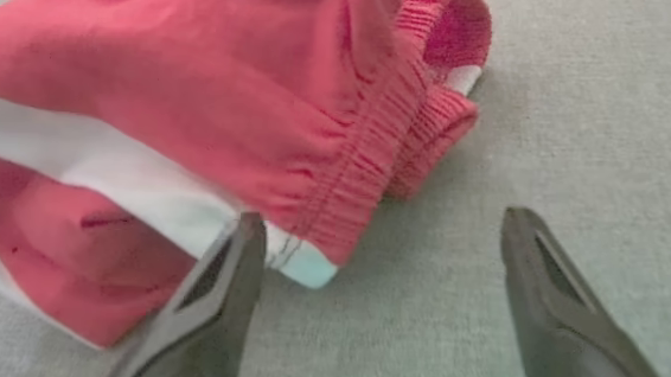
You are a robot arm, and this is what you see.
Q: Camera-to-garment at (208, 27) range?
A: 14.0cm
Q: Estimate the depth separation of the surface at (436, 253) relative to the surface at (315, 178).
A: 3.2cm
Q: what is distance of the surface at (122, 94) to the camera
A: 14.7cm
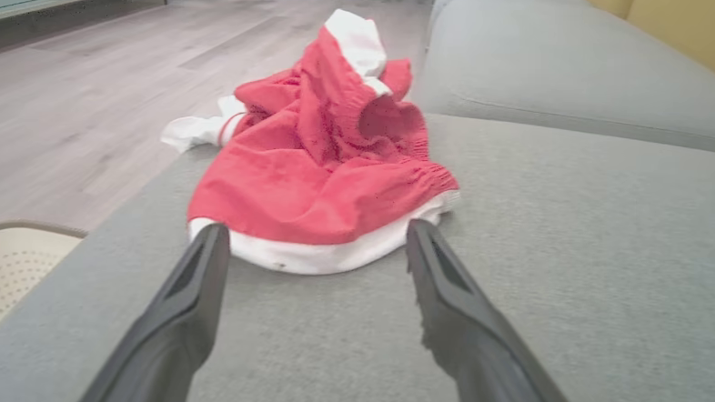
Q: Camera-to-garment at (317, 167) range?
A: 33.6cm
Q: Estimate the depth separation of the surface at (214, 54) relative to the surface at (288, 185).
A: 163.3cm
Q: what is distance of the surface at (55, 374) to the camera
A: 21.2cm
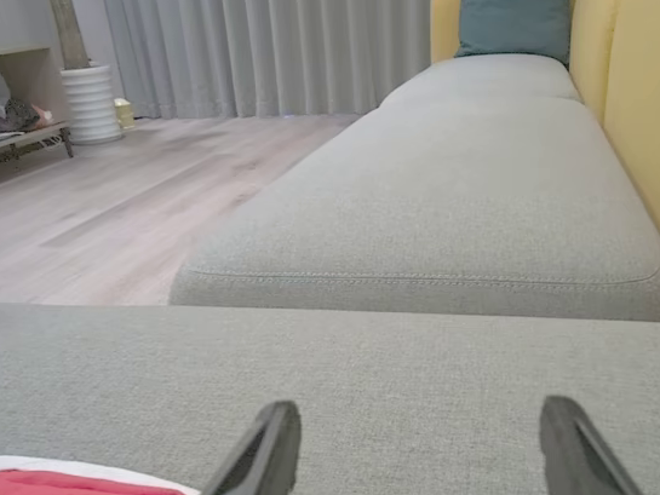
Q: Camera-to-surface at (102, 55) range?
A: 394.4cm
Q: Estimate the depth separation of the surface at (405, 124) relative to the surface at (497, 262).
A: 58.5cm
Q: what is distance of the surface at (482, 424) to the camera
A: 27.9cm
